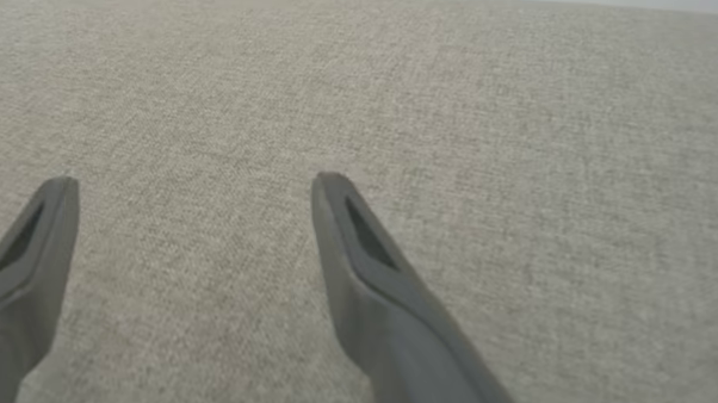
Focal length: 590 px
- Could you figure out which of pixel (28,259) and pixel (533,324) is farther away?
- Pixel (533,324)
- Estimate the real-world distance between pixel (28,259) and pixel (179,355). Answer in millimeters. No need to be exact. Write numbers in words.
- Thirty-five millimetres
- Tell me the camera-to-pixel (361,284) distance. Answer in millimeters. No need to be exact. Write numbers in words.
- Eighty-seven millimetres
